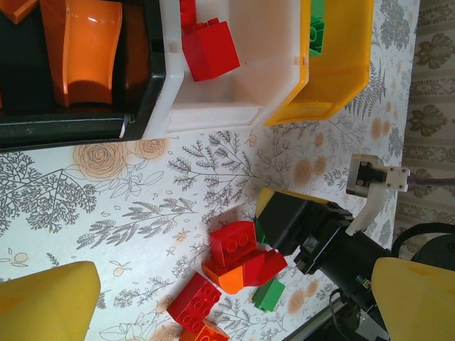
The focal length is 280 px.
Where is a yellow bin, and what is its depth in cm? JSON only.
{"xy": [338, 71], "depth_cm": 31.6}
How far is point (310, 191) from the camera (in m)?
0.400
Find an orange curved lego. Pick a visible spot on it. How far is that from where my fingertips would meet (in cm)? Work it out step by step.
Where the fingertips would meet: at (235, 272), depth ≈ 9.4 cm
Orange curved lego: at (81, 28), depth ≈ 15.6 cm
Ahead = object depth - fingertip depth = 15.6 - 9.4 = 6.2 cm
Right of the fingertips ≈ -8.6 cm
Down from the fingertips ≈ -11.6 cm
Total distance = √(ahead² + right² + down²) = √(6.2² + (-8.6)² + (-11.6)²) = 15.7 cm
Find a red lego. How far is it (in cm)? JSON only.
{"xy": [209, 49], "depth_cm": 22.3}
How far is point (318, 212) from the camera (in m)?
0.257
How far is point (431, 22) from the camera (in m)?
0.564
